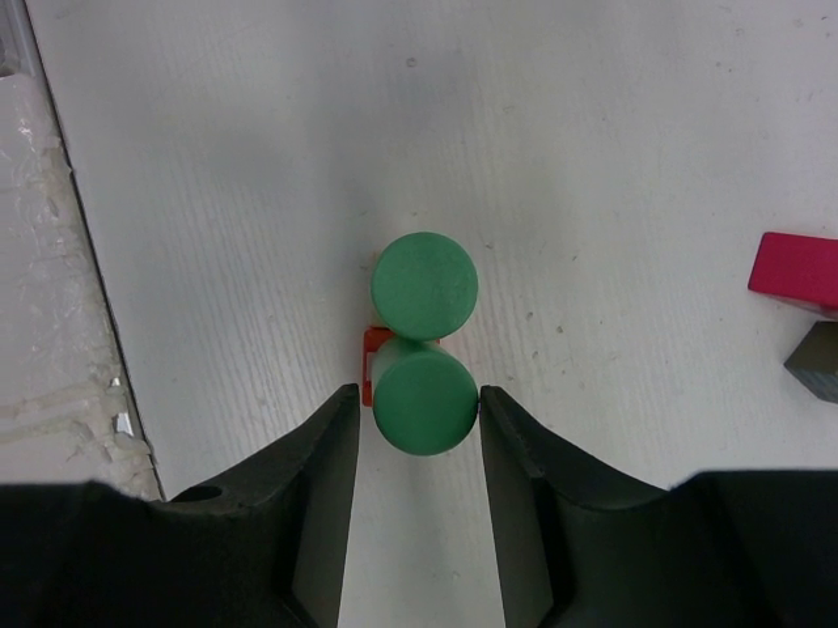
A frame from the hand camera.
Estimate the straight-line distance from the gripper tips to the green cylinder at column 423, row 389. Measure in m. Answer in JSON.
=> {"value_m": 0.014}
To get my fingers lined up with the red block at column 795, row 267, which way and how far do I move sideways in m? Answer in JSON. Use signs: + is right.
=> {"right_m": 0.168}
how much further does the gripper need to advance to be level with the red block at column 795, row 267
Measure in m. Answer in JSON.
=> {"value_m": 0.086}
